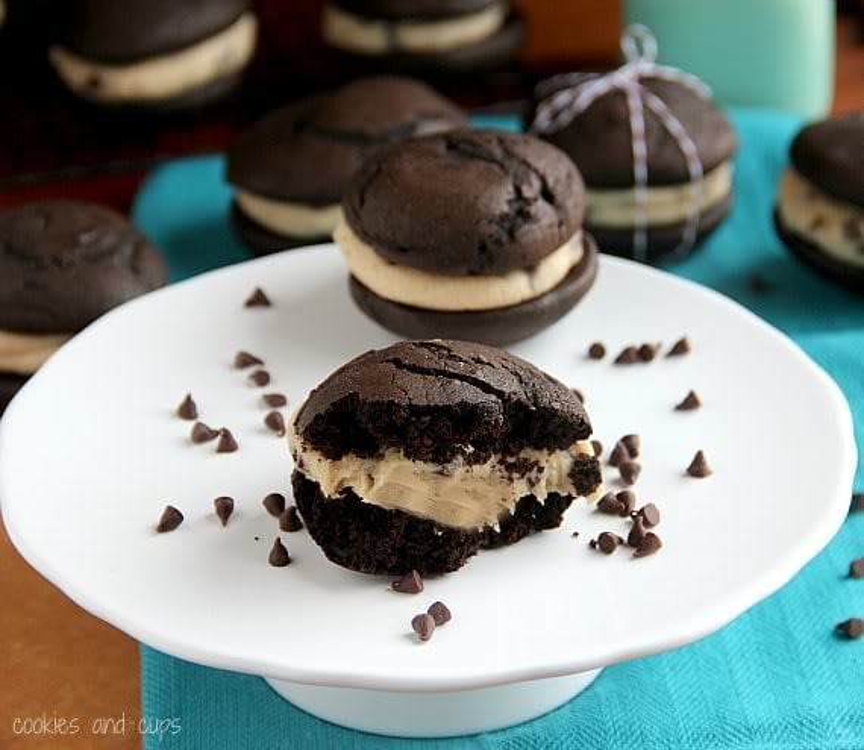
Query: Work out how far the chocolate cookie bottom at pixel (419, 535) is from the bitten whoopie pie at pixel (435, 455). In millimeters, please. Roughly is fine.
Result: 19 millimeters
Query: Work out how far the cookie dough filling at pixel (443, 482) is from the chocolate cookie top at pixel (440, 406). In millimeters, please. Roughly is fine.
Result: 19 millimeters
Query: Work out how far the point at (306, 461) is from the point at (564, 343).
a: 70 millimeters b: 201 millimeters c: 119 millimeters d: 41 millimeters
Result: c: 119 millimeters
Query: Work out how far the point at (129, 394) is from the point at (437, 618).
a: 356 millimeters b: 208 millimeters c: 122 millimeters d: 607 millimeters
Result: c: 122 millimeters
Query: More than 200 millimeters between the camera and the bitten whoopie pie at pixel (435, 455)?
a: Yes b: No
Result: a: Yes
